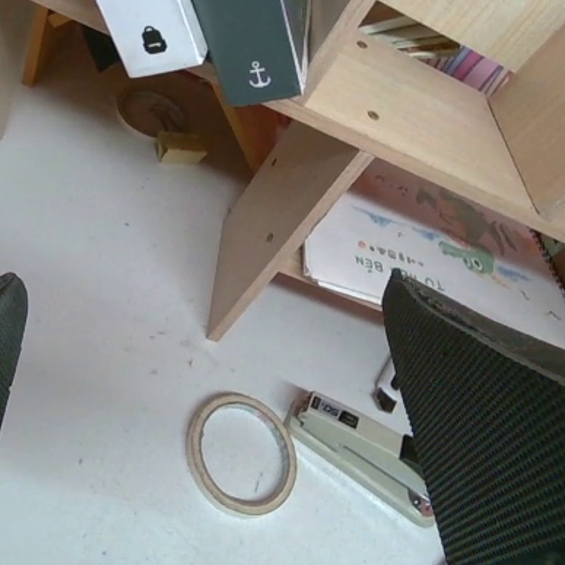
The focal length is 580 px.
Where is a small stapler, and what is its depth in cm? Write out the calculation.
Location: (377, 457)
Edge pixels: (353, 479), (389, 429)
Size in pixels = √((389 − 353)² + (479 − 429)²) = 62 px
True size ≈ 5.2 cm
Depth = focal length × true size / size in pixels = 580 × 5.2 / 62 = 48.6 cm
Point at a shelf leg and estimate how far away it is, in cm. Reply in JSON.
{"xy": [313, 167], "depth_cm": 41.9}
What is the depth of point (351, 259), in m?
0.441
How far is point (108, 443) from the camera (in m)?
0.417
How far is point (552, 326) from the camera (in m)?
0.489
